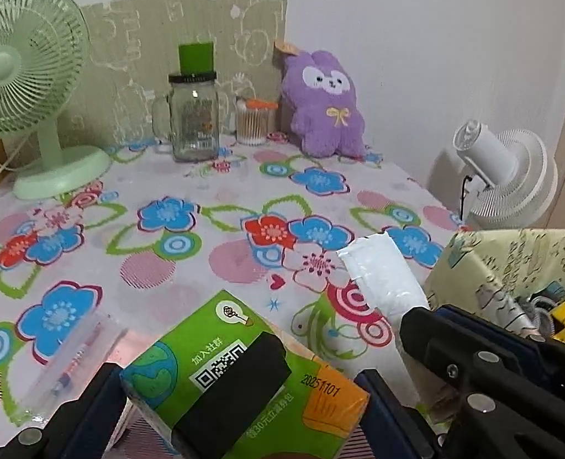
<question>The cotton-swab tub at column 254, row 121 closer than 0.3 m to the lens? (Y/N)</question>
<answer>N</answer>
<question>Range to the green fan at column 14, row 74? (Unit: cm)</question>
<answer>about 27.9 cm</answer>
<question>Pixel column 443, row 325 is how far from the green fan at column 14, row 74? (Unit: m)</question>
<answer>about 0.462 m</answer>
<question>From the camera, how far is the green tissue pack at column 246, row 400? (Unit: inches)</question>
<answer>about 3.8 in</answer>
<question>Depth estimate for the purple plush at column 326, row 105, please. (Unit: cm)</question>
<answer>about 55.4 cm</answer>
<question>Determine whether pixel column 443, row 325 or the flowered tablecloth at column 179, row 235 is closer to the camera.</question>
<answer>pixel column 443, row 325</answer>
